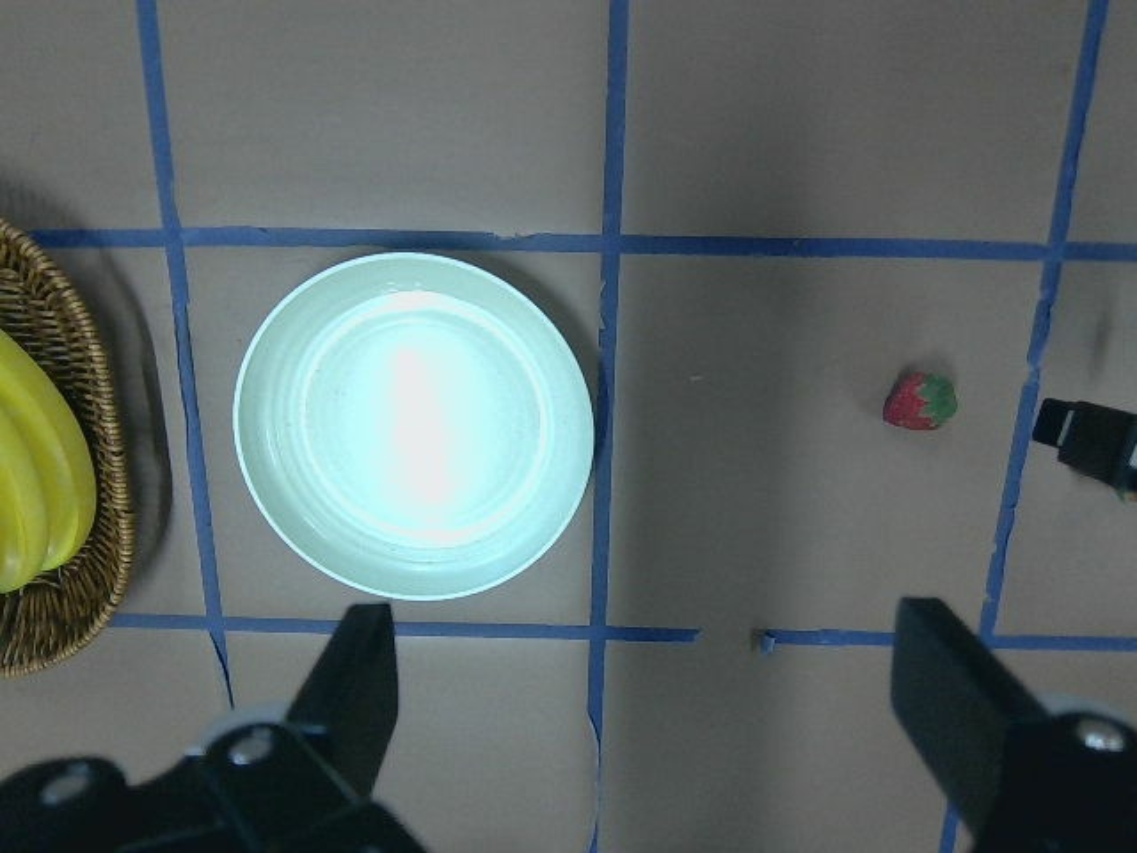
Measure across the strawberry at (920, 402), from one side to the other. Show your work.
Physical span ≈ 3.1 cm
Edges: (920, 372), (920, 429)
Apparent span = 429 - 372 = 57 px
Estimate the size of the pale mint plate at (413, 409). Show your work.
Physical span ≈ 19.6 cm
Edges: (250, 345), (576, 508)
Apparent span = √((576 - 250)² + (508 - 345)²) = 364 px
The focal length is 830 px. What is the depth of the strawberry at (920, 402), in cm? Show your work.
Depth = focal length · physical span / apparent span = 830 · 3.1 / 57 = 45.1 cm
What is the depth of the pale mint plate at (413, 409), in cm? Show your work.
Depth = focal length · physical span / apparent span = 830 · 19.6 / 364 = 44.7 cm
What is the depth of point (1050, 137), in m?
0.430
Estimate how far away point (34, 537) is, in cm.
42.7
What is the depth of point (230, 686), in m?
0.529
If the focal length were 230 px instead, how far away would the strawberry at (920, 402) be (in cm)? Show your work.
Depth = focal length · physical span / apparent span = 230 · 3.1 / 57 = 12.5 cm
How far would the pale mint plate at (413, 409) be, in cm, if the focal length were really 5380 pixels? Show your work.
Depth = focal length · physical span / apparent span = 5380 · 19.6 / 364 = 289.7 cm
